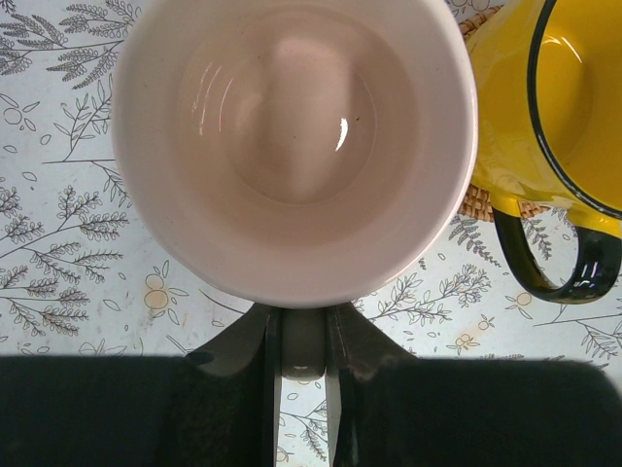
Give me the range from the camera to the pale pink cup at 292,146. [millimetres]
124

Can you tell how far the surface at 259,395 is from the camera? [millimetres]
62

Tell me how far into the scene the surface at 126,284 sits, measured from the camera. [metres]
0.201

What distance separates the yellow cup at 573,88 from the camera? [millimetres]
180

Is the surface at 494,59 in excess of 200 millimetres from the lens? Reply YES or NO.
NO

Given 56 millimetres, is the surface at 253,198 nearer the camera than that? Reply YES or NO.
NO

